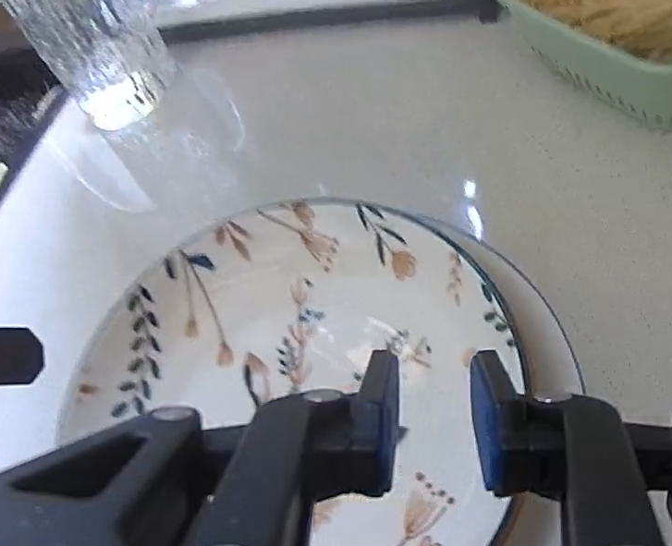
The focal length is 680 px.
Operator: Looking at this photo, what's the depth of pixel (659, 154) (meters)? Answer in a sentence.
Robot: In camera coordinates, pixel (659, 154) has a depth of 0.290 m.
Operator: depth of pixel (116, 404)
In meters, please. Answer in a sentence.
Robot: Looking through the camera, pixel (116, 404) is about 0.283 m away.
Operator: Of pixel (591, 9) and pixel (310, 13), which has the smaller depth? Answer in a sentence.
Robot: When pixel (591, 9) and pixel (310, 13) are compared by distance to the camera, the closer is pixel (591, 9).
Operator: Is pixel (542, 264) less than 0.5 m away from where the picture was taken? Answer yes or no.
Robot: yes
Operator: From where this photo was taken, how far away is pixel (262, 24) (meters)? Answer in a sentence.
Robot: The z-distance from the camera to pixel (262, 24) is 0.440 m.
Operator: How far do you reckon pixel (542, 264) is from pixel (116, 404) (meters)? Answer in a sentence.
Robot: The estimated distance from pixel (116, 404) to pixel (542, 264) is 0.193 m.
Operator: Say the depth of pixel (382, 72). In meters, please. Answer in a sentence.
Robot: Relative to the camera, pixel (382, 72) sits at a depth of 0.384 m.
